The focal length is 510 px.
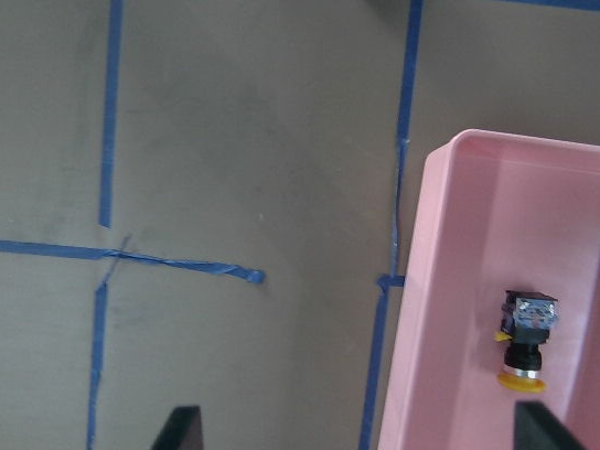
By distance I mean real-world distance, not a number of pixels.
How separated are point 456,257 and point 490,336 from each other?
7.6 centimetres

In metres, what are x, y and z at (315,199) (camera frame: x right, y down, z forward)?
(0.013, -0.021, 0.421)

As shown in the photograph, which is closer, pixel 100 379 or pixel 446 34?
pixel 446 34

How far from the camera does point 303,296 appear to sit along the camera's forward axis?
0.430 m

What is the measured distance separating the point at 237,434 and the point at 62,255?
0.696ft

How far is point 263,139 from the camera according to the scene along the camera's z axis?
416 millimetres

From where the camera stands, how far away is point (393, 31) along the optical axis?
0.405 m

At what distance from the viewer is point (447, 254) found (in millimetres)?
423

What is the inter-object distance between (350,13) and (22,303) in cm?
35.9

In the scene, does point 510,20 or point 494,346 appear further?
point 494,346

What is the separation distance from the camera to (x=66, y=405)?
444 millimetres

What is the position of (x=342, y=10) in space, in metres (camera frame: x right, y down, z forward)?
(0.033, -0.169, 0.404)

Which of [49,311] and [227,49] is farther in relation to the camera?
[49,311]

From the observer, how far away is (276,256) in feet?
1.400

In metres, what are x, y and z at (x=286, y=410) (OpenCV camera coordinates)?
(-0.012, 0.161, 0.441)

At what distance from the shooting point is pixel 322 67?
1.342 feet

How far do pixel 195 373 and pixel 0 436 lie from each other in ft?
0.592

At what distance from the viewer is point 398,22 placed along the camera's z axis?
1.326ft

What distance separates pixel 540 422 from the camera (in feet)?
0.418

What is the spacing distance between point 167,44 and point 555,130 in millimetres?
320

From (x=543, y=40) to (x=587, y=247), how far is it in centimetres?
17.4
